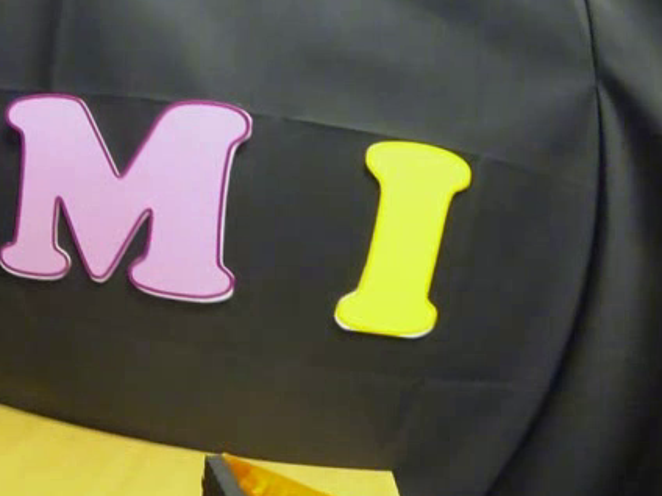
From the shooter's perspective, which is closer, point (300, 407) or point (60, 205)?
point (60, 205)

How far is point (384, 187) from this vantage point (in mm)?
728

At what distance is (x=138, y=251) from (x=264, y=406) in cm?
34.2

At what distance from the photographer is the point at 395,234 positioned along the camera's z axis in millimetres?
741

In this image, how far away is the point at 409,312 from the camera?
0.764 metres

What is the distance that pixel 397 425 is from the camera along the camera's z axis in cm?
80.1

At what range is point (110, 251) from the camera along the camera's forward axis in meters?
0.657

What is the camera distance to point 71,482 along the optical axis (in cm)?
57.4

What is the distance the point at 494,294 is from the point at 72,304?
0.669 m

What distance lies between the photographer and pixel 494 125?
75.9cm

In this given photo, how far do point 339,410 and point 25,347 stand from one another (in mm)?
529

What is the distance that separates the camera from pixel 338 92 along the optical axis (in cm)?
70.0

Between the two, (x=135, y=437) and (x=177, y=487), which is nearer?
(x=177, y=487)

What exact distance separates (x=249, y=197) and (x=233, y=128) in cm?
11.0

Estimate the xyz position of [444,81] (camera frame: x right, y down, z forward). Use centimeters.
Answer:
(20.0, -27.3, 73.4)

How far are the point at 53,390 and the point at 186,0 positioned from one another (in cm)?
75.3

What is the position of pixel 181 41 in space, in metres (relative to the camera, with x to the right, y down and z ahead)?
(-0.188, -0.339, 0.645)

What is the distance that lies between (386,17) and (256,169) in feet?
1.128

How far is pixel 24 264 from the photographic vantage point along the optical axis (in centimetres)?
63.9

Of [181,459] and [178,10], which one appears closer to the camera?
[178,10]

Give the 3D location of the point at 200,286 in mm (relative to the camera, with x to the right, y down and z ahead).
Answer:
(-184, 62, 690)
